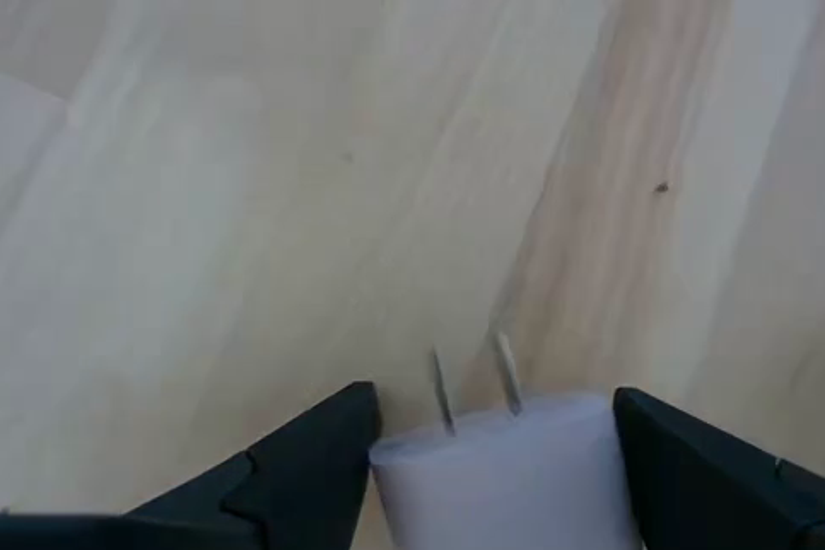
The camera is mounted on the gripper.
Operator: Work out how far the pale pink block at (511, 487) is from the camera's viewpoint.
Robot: about 3.3 inches
